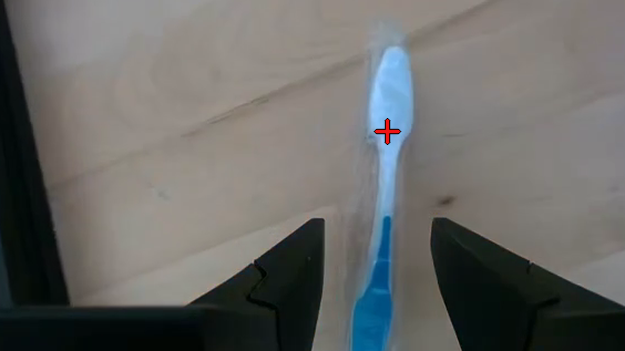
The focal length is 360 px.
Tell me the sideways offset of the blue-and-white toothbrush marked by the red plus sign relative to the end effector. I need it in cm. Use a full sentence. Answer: With respect to the gripper tips, the lateral displacement of the blue-and-white toothbrush marked by the red plus sign is 0.5 centimetres to the right.
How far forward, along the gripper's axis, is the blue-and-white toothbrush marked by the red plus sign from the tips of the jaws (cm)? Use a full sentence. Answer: The approach-axis offset between the TCP and the blue-and-white toothbrush marked by the red plus sign is 2.0 centimetres.
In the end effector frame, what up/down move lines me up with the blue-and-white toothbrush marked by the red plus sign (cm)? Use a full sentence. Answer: The gripper-frame vertical offset from the gripper line to the blue-and-white toothbrush marked by the red plus sign comes out to 2.6 centimetres up.
